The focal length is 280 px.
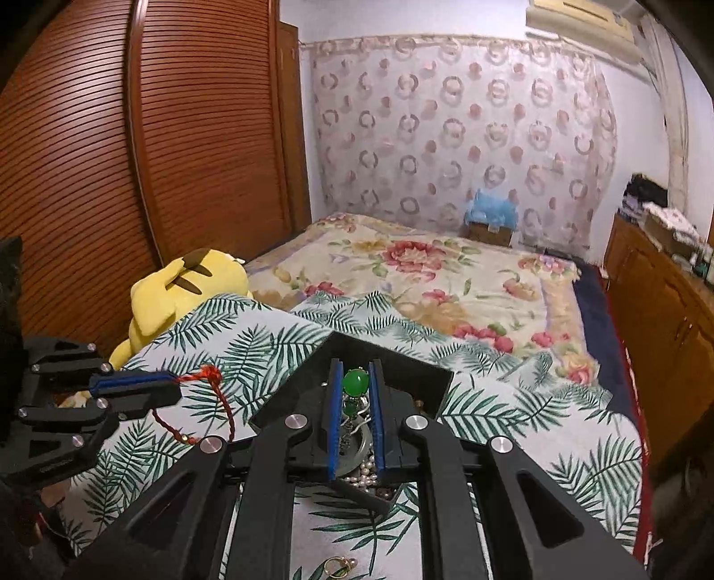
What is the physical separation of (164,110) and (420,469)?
1.064 meters

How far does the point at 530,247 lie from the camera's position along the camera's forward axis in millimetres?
1687

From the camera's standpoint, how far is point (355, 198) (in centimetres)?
216.1

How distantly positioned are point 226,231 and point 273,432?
1.114 meters

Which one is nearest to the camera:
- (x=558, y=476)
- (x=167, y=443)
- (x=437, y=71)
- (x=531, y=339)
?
(x=558, y=476)

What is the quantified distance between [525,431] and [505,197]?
6.202 feet

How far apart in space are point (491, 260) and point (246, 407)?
112.1cm

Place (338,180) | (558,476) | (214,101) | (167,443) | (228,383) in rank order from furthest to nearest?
1. (338,180)
2. (214,101)
3. (228,383)
4. (167,443)
5. (558,476)

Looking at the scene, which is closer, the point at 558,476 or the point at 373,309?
the point at 558,476

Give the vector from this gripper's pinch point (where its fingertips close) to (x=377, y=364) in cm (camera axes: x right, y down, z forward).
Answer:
(0.8, -0.9, -1.3)

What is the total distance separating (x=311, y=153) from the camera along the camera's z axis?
6.679ft

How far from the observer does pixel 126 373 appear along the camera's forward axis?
4.46 inches

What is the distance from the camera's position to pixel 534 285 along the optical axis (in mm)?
923

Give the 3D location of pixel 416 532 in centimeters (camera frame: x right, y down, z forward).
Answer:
(4.8, 18.2, 15.6)

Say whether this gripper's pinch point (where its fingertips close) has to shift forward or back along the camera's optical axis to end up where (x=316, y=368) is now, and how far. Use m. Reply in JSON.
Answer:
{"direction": "forward", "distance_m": 0.134}

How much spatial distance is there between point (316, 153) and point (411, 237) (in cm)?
135.2

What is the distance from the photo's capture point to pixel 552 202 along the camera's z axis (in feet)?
4.770

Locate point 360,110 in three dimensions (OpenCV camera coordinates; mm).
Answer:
(36, -1439, 1718)

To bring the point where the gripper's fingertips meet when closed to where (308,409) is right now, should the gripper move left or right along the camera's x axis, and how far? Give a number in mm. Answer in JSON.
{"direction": "left", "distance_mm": 17}

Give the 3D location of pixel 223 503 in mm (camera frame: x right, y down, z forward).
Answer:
(-36, 56, 54)

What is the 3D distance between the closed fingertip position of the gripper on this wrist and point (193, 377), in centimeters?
9.7

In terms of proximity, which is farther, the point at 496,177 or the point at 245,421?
the point at 496,177

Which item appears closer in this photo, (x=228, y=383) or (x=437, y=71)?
(x=228, y=383)

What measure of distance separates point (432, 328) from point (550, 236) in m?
1.522

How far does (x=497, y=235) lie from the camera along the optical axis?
1575 millimetres

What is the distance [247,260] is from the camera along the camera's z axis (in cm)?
116.7

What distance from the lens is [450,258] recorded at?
3.666 ft
